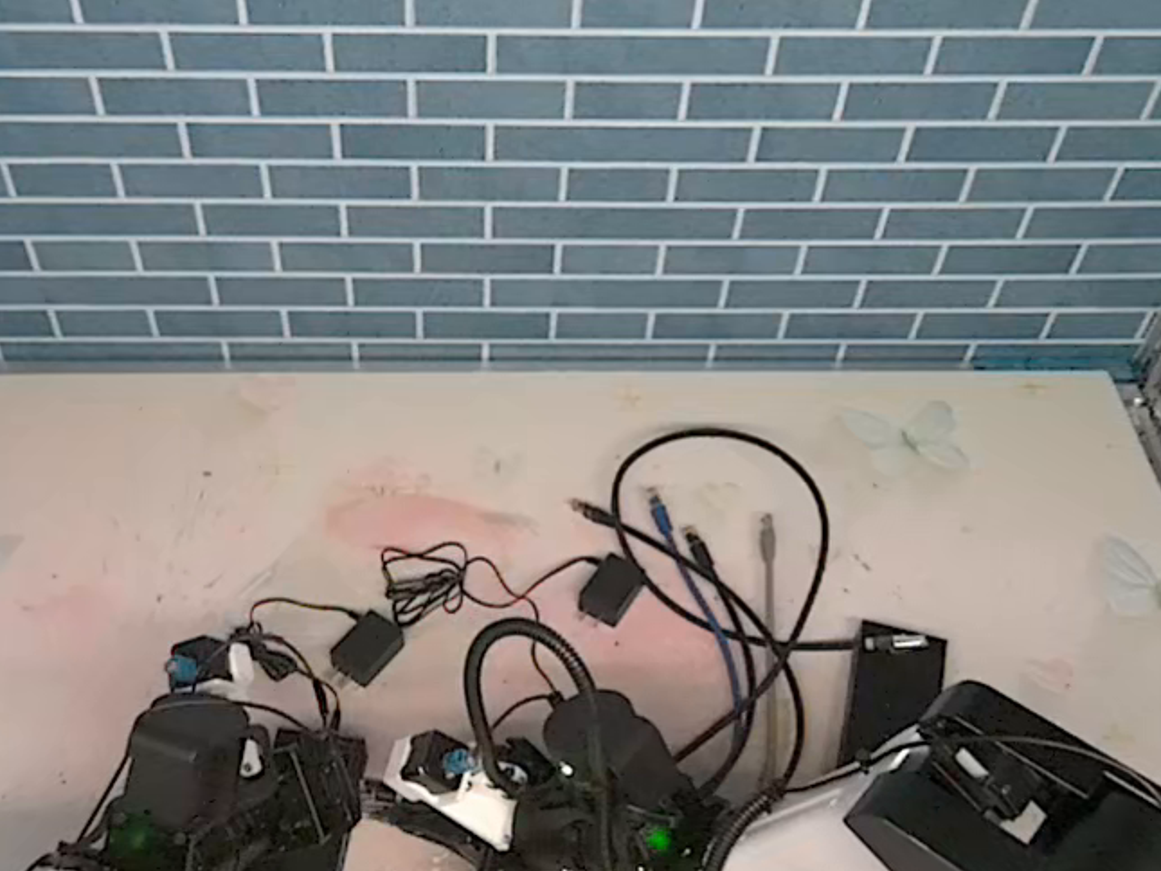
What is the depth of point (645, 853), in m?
0.776
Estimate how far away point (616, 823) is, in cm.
76.1
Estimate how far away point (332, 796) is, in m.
0.853
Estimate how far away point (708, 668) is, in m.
1.036
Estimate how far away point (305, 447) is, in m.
1.181
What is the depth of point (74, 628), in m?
1.061
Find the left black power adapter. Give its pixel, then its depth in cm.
(373, 645), 103.0 cm
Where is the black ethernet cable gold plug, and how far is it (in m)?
(618, 524), 1.116 m
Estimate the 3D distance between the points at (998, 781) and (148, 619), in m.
0.684
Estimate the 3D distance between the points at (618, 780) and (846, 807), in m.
0.206
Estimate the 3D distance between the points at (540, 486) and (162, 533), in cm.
32.5
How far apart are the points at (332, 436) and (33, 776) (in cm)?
38.9
